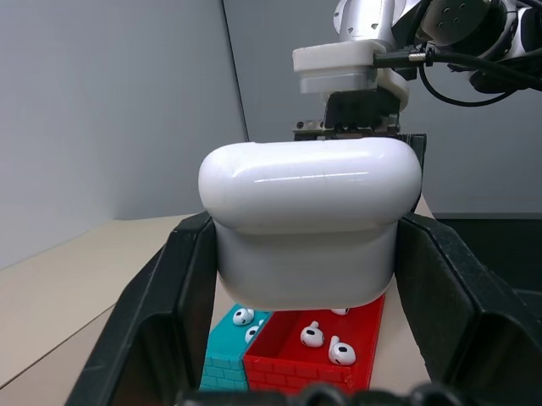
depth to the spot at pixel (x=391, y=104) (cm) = 25.8
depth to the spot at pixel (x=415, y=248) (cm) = 8.0
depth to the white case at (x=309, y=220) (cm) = 7.6
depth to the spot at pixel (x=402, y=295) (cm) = 8.7
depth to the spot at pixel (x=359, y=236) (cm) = 8.3
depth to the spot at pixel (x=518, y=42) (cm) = 27.3
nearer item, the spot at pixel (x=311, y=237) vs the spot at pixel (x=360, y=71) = spot at pixel (x=311, y=237)
